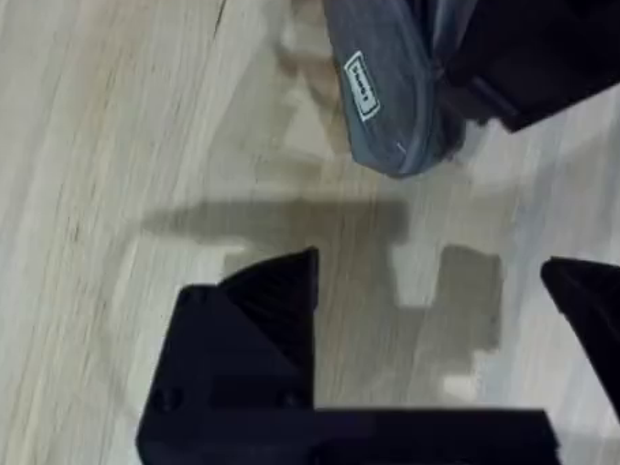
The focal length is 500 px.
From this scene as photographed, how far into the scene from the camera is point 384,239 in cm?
34.0

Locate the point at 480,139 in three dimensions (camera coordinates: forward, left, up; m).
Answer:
(0.348, -0.120, 0.065)

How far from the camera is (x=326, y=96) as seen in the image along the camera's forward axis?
1.135ft

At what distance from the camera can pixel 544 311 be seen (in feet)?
1.114

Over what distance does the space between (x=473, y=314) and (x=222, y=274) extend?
17.3 cm

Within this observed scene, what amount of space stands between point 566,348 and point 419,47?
0.229 metres

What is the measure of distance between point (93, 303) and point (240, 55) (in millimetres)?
194

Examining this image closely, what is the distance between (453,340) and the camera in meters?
0.336

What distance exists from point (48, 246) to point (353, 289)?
0.204 meters

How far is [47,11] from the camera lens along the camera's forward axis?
344 mm

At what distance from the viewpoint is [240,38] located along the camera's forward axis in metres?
0.347

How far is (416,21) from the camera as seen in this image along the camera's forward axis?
25.7cm

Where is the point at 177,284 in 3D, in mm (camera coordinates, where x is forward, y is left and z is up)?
(332, 88, -35)

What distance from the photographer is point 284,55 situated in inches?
13.66

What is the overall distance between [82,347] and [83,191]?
0.102 m

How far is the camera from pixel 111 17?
1.132 ft

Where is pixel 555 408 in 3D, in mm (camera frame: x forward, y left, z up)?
(334, -168, -120)

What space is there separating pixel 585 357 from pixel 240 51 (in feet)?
1.047
